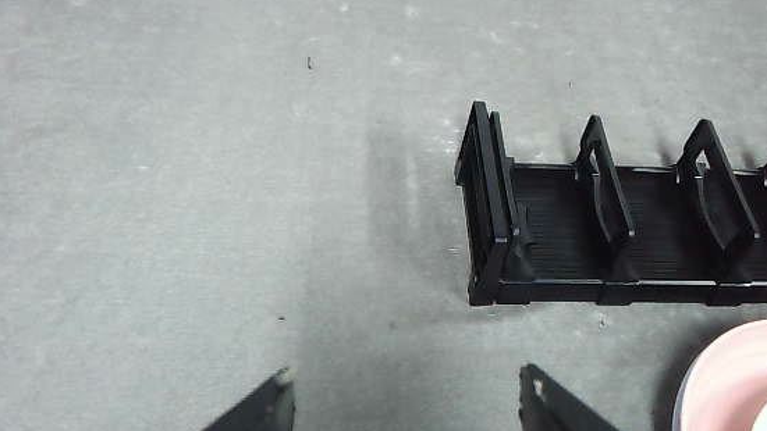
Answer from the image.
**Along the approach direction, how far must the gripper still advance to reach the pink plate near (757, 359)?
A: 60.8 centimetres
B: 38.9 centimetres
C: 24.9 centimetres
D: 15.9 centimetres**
C: 24.9 centimetres

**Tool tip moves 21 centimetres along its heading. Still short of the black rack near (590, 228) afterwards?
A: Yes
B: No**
A: Yes

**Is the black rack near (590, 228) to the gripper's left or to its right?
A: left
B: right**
B: right

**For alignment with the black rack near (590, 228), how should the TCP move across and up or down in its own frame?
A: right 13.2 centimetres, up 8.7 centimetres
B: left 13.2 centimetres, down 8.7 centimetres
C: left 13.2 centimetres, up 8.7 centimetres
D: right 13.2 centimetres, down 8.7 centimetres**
D: right 13.2 centimetres, down 8.7 centimetres

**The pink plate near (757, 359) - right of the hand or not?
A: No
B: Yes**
B: Yes

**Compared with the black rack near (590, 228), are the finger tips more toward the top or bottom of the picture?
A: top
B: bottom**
B: bottom

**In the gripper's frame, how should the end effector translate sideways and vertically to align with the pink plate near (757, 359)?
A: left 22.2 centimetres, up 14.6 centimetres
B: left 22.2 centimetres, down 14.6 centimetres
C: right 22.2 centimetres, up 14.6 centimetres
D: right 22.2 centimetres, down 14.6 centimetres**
D: right 22.2 centimetres, down 14.6 centimetres

